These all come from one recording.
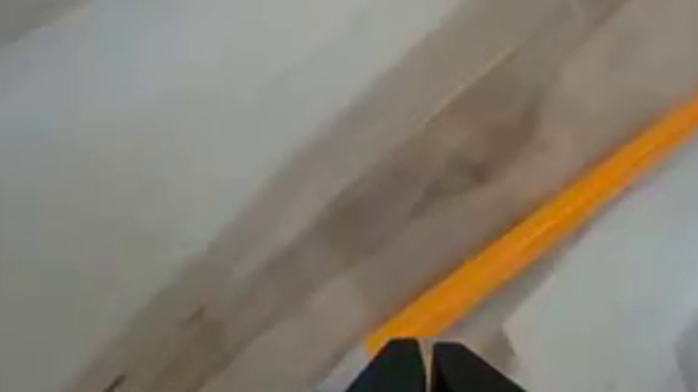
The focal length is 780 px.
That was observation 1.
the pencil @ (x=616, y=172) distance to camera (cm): 17.5
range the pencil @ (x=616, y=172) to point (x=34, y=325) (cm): 12.7
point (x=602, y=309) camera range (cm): 18.0
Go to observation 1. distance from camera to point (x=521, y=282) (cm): 16.3
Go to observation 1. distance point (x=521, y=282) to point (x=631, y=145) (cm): 4.5
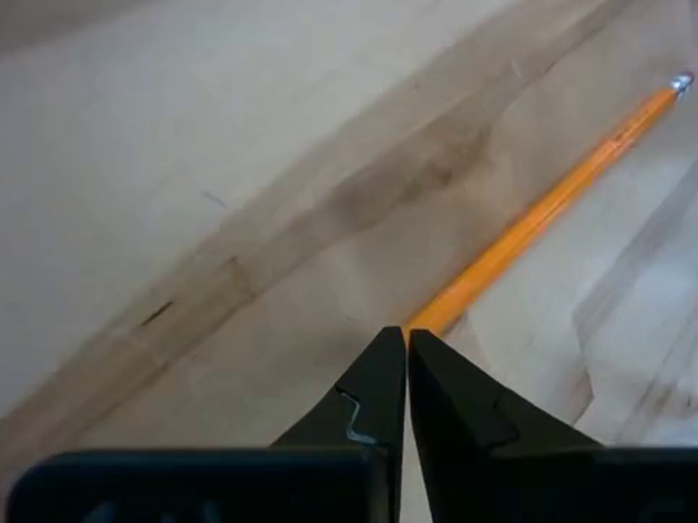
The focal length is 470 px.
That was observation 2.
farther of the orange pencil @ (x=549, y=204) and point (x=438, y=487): orange pencil @ (x=549, y=204)
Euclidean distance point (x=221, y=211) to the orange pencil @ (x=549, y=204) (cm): 11.4
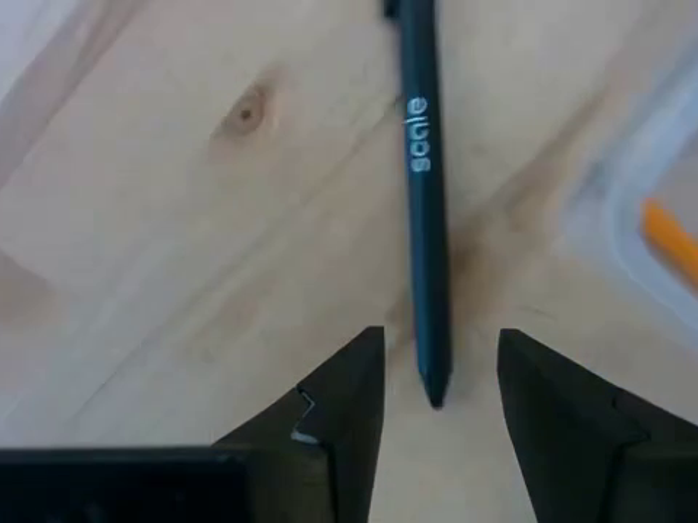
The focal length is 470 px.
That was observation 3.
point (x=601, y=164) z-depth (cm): 13.0
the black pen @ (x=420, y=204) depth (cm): 12.4
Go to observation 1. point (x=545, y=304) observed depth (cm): 16.7
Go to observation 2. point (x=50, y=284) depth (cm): 8.1
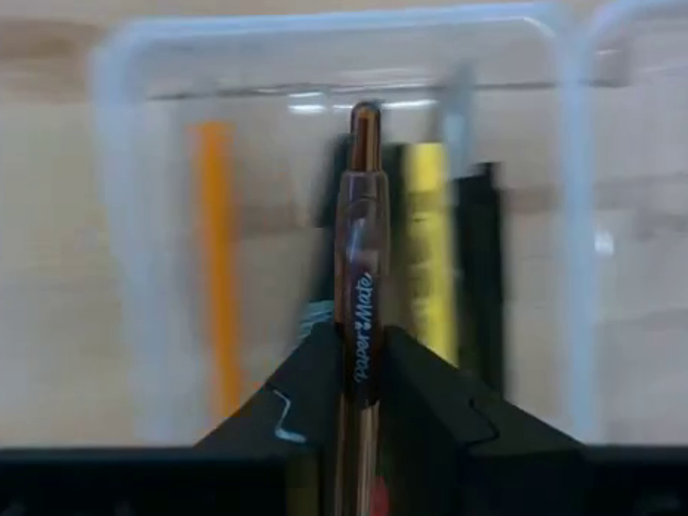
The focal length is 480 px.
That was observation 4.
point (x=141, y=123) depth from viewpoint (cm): 14.4
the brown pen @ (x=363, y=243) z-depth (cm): 9.2
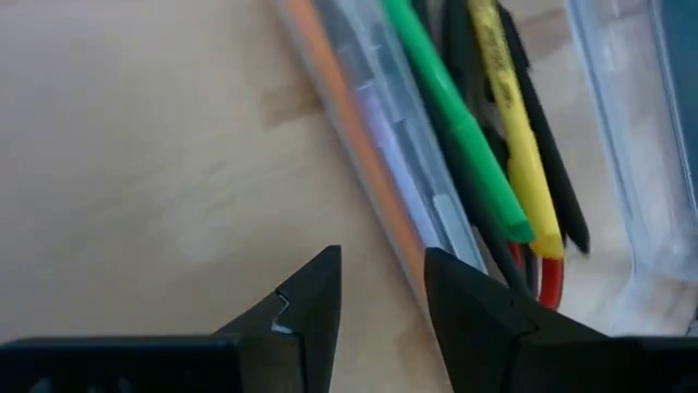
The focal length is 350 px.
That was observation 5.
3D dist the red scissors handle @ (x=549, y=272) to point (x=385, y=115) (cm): 9.9
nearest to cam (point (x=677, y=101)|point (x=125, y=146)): point (x=125, y=146)
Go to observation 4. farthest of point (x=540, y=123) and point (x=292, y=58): point (x=540, y=123)
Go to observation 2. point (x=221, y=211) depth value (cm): 9.7
